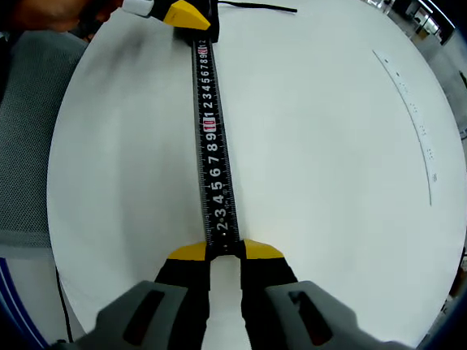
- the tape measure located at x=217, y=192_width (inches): 0.9
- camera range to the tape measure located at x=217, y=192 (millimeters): 123
